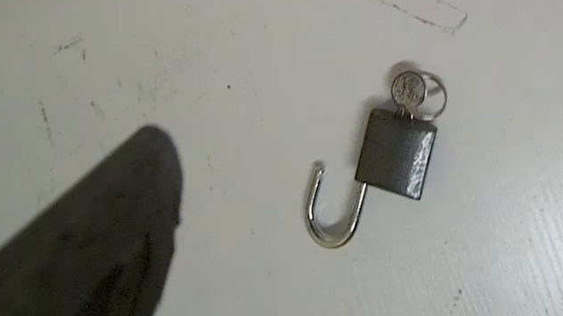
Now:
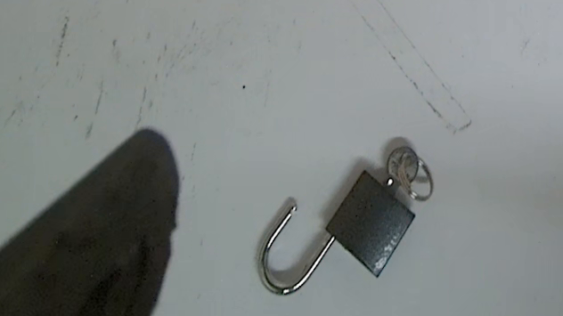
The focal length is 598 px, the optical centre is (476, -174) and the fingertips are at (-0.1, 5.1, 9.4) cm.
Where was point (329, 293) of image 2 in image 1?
[382, 226]
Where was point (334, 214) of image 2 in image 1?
[359, 159]
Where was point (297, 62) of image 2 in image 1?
[269, 39]
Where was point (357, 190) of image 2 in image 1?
[370, 131]
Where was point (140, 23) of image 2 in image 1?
[106, 76]
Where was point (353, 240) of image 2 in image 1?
[381, 177]
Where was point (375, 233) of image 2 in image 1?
[401, 161]
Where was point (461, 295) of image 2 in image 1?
[512, 175]
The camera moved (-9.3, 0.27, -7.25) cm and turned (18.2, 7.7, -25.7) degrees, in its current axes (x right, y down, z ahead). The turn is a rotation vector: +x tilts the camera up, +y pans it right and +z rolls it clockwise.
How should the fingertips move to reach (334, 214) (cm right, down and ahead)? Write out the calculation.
Same point in image 1: (359, 159)
Lens distortion: small
Without the rotation = (359, 159) rotated by (-18.2, -7.7, 25.7) degrees = (-2, 354)
Shift in x = -2 - 334 = -336 px
Pixels from centre = -2 - 476 = -478 px
Depth = (focal length * move right - pixels from centre * move ahead) / shift = (598 * (-9.3) - (-478) * (-7.25)) / (-336) = (-5561.4 - 3465.5) / (-336) = -9026.9 / (-336) = 26.9 cm
Right of the camera ≈ -6.4 cm
Down from the camera ≈ 16.4 cm
Offset = (right, down, depth) - fingertips = (-6.4, 16.4, 26.9) - (-0.1, 5.1, 9.4) = (-6.3, 11.3, 17.5) cm
If I closed now, would that point be between the fingertips? no
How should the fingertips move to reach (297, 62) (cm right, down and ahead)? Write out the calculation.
Same point in image 1: (269, 39)
Lens distortion: small
Without the rotation = (269, 39) rotated by (-18.2, -7.7, 25.7) degrees = (-7, 139)
Shift in x = -7 - 297 = -304 px
Pixels from centre = -7 - 476 = -483 px
Depth = (focal length * move right - pixels from centre * move ahead) / shift = (598 * (-9.3) - (-483) * (-7.25)) / (-304) = (-5561.4 - 3501.75) / (-304) = -9063.15 / (-304) = 29.8 cm
Right of the camera ≈ -8.9 cm
Down from the camera ≈ 11.1 cm
Offset = (right, down, depth) - fingertips = (-8.9, 11.1, 29.8) - (-0.1, 5.1, 9.4) = (-8.8, 6.0, 20.4) cm
If I closed now, would that point be between the fingertips? no
